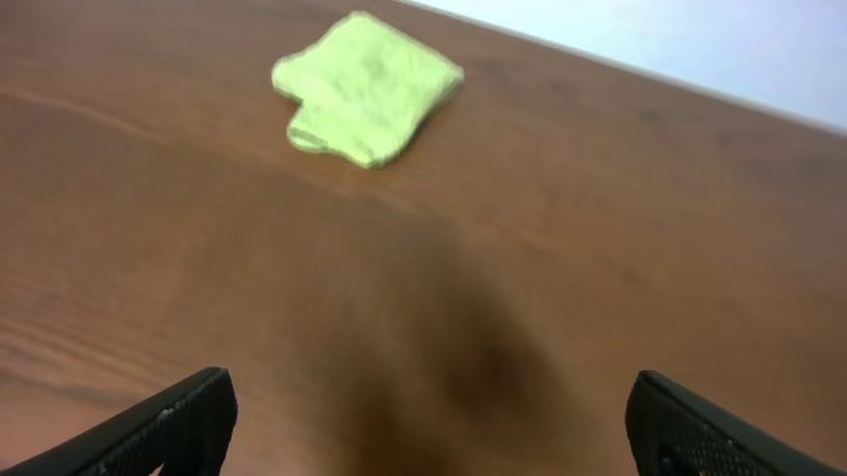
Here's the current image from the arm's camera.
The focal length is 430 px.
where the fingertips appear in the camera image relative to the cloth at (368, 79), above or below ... below
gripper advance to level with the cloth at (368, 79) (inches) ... 13.5
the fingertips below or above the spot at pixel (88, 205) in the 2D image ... below
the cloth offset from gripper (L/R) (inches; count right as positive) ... -2.1
